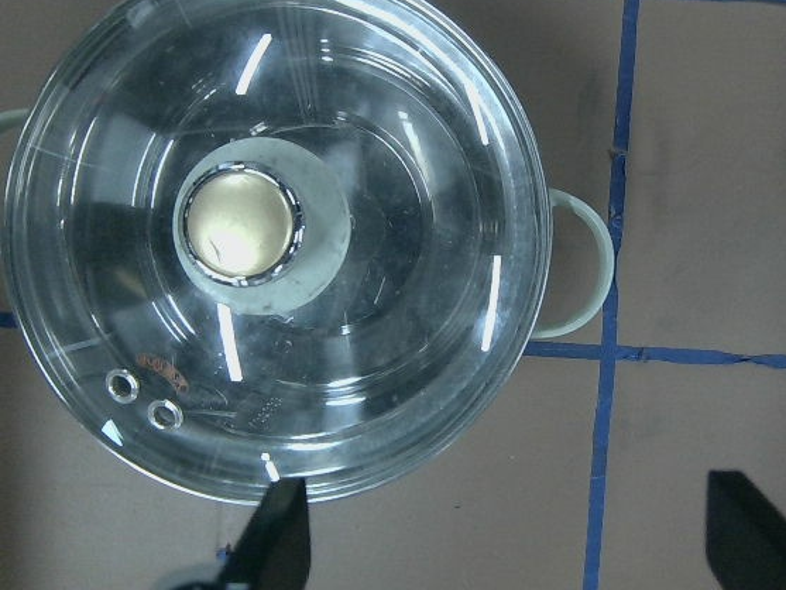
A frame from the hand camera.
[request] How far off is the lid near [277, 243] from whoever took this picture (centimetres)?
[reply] Its depth is about 23 cm.
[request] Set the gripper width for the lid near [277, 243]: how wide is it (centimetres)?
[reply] Something like 24 cm.
